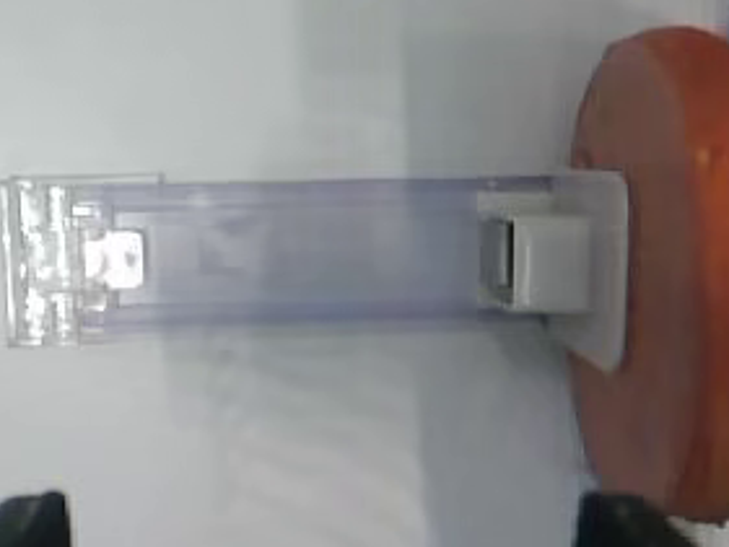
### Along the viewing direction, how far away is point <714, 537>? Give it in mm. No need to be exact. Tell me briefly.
Point <714, 537> has a depth from the camera of 315 millimetres.

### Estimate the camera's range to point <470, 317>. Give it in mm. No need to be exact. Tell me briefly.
The z-distance from the camera to point <470, 317> is 300 millimetres.

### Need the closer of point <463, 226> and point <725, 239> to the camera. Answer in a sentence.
When point <463, 226> and point <725, 239> are compared by distance to the camera, the closer is point <725, 239>.

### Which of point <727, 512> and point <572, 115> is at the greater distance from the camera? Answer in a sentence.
Of the two, point <727, 512> and point <572, 115>, the farther is point <572, 115>.

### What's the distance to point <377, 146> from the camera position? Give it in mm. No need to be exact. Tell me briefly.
In camera coordinates, point <377, 146> has a depth of 294 millimetres.

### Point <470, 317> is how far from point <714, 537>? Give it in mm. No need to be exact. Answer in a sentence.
A straight line from point <714, 537> to point <470, 317> would be 82 millimetres long.

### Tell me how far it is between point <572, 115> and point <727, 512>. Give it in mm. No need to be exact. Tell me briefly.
Point <572, 115> and point <727, 512> sit about 109 millimetres from each other.

